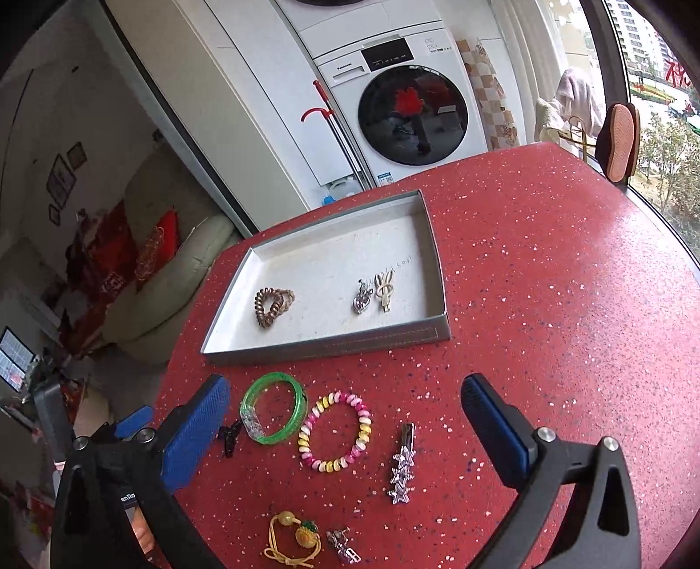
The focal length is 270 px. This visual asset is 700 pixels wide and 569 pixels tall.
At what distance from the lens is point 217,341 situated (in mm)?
325

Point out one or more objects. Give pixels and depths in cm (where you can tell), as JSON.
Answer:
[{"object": "silver heart charm", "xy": [363, 300], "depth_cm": 28.3}, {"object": "brown spiral hair tie", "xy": [270, 304]}, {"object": "cream rabbit-shaped clip", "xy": [384, 290], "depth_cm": 27.9}]

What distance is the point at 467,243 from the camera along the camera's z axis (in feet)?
0.942

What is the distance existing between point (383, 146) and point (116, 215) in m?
1.960

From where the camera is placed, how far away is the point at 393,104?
983mm

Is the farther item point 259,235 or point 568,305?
point 259,235

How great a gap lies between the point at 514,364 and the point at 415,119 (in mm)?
1169

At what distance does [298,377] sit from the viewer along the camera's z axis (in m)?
0.260

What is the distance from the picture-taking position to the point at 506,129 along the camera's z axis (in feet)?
3.334

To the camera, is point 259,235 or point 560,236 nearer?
point 560,236

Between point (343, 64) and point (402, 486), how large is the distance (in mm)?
1271

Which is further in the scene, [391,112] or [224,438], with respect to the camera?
[391,112]

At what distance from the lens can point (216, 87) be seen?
698 millimetres

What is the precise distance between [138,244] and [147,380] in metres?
0.894

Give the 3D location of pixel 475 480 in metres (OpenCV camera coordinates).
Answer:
(0.085, 0.130, 0.134)

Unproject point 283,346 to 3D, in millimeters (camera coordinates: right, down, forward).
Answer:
(-64, 59, 250)

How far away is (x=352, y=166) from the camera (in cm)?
104.1

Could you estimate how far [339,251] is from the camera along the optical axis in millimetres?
373
